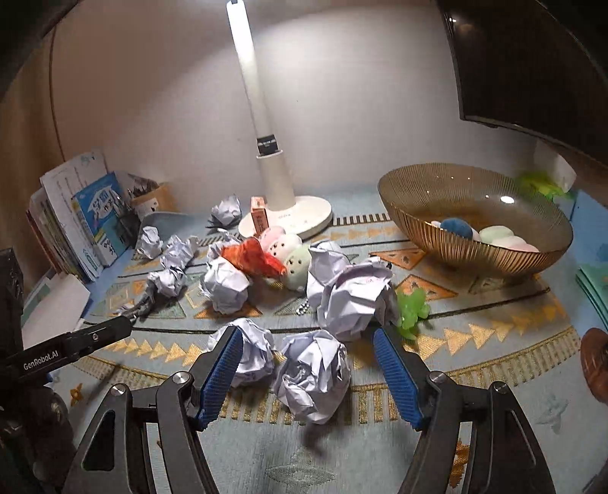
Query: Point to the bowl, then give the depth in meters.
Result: (x=475, y=243), 0.143 m
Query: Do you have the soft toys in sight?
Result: Yep.
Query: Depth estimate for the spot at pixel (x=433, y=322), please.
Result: 0.182 m.
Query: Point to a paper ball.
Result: (x=314, y=374)
